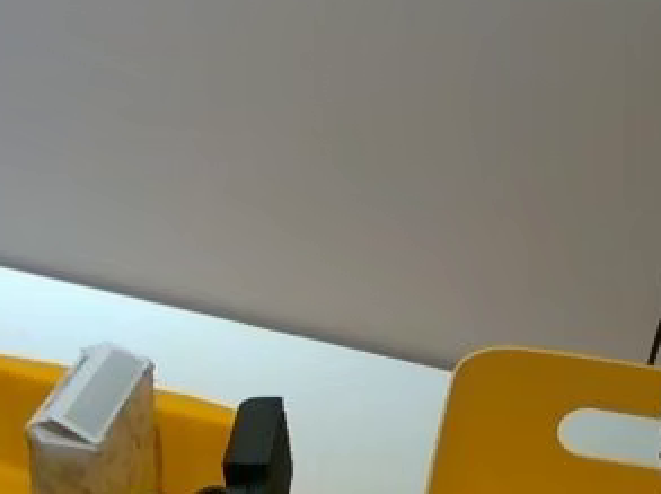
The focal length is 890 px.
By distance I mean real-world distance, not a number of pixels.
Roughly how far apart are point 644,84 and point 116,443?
0.333 metres

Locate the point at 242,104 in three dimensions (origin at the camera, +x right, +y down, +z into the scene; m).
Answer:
(-0.054, -0.090, 0.583)

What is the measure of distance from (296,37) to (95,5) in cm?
13.3

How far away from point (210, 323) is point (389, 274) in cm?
13.0

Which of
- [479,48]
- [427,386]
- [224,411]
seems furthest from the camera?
[427,386]

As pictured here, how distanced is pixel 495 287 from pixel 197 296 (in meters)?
0.225

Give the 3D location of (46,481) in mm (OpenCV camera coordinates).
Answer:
(-122, 102, 396)

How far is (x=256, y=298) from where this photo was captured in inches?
25.88

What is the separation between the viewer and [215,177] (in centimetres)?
61.8

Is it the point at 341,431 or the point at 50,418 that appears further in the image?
the point at 341,431

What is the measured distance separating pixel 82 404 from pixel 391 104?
0.260m

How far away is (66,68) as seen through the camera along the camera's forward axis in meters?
0.614

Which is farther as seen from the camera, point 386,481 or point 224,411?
point 386,481

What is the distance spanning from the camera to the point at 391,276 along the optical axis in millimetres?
611

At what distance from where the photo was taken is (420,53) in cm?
52.3

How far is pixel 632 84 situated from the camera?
0.486m

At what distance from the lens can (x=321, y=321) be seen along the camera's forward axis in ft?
2.126

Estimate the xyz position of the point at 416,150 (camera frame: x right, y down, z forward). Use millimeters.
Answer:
(55, -60, 556)

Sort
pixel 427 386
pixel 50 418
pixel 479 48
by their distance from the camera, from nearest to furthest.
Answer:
pixel 50 418 → pixel 479 48 → pixel 427 386

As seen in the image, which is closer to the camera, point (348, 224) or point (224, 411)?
point (224, 411)

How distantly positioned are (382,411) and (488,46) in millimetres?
236

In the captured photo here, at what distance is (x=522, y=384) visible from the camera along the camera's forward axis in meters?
0.427

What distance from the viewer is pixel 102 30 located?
589mm
